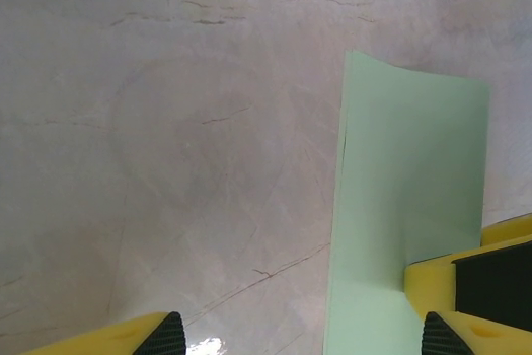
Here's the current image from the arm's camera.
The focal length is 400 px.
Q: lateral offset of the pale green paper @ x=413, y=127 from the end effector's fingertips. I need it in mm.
53 to the right
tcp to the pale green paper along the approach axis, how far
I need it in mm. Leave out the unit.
111
